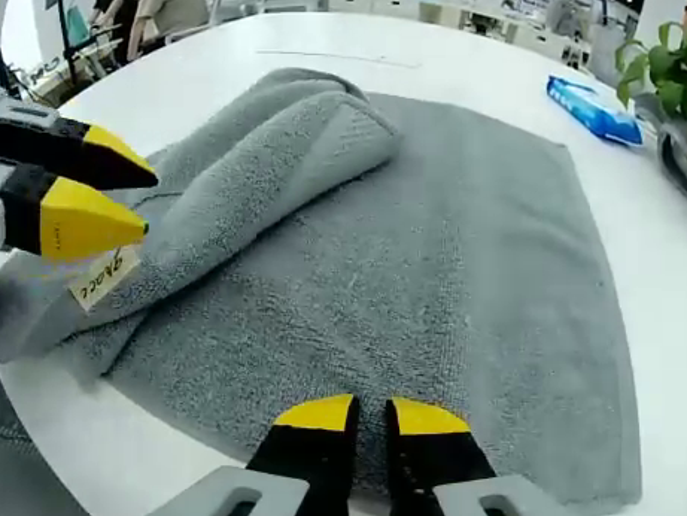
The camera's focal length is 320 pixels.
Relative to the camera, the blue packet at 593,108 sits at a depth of 30.7 cm.
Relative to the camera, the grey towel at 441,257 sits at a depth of 16.6 cm.
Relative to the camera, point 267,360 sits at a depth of 12.9 cm.
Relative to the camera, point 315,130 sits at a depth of 17.9 cm.
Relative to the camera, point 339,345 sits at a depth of 13.3 cm.
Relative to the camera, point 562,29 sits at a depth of 189.8 cm.
